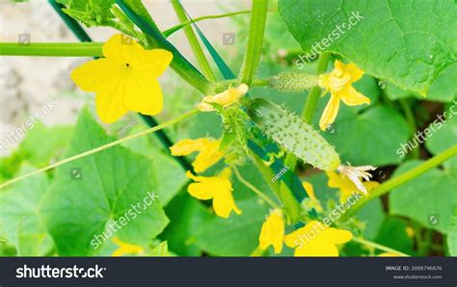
[INFO] distance camera to the spiny green cucumber at (293, 134) (centimetres): 61
[INFO] range to the yellow flower at (124, 78) (centimetres): 60
[INFO] distance the surface at (89, 175) to the spiny green cucumber at (293, 134) (centimetres): 28
[INFO] the surface at (133, 56)-the green leaf at (101, 195) closer to camera: surface at (133, 56)
[INFO] closer one (the surface at (329, 16), the surface at (439, 213)): surface at (329, 16)
[INFO] the surface at (89, 175) observed depth (centimetres): 84
